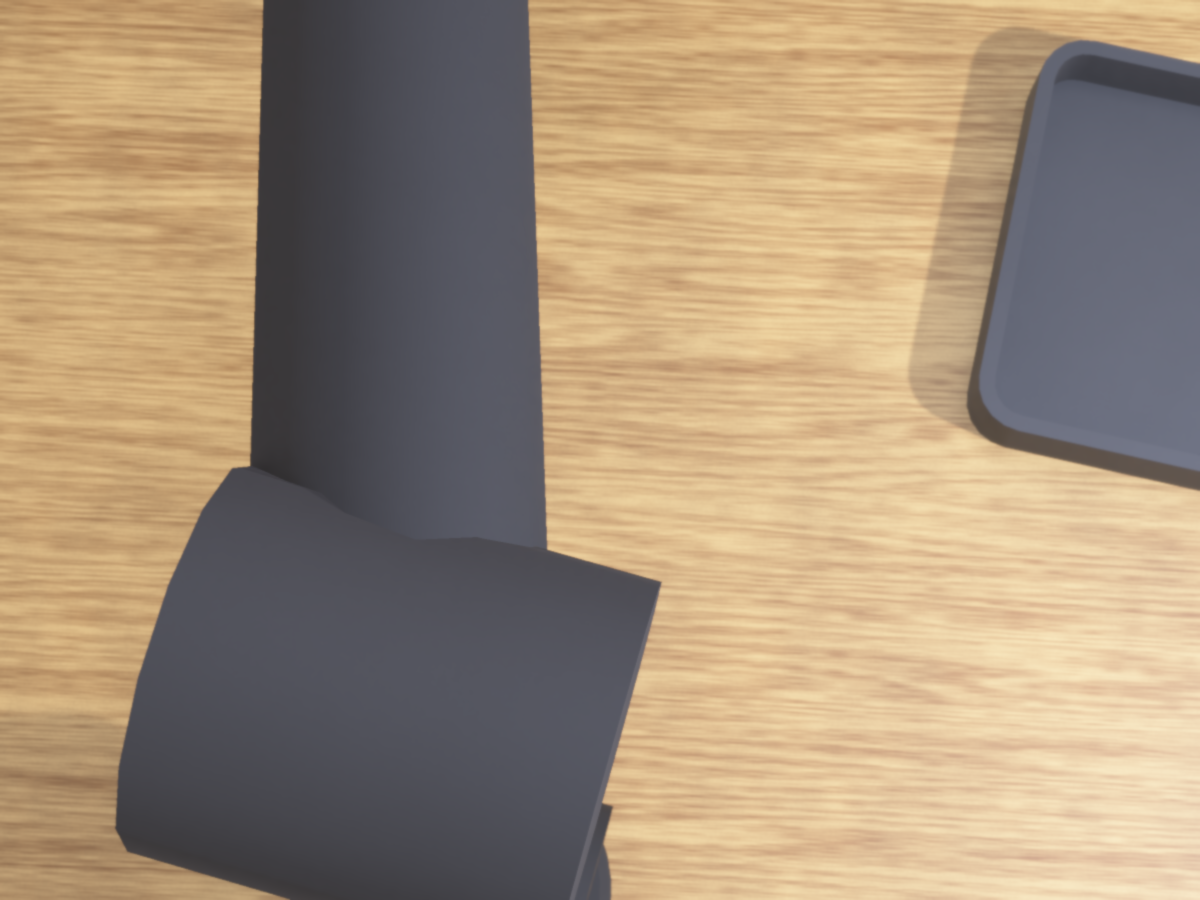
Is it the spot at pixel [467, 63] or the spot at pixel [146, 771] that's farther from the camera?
The spot at pixel [467, 63].
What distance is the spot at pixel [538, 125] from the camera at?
875 millimeters.
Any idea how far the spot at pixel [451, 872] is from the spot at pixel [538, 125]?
525 millimeters.
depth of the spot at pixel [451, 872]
387 millimeters.
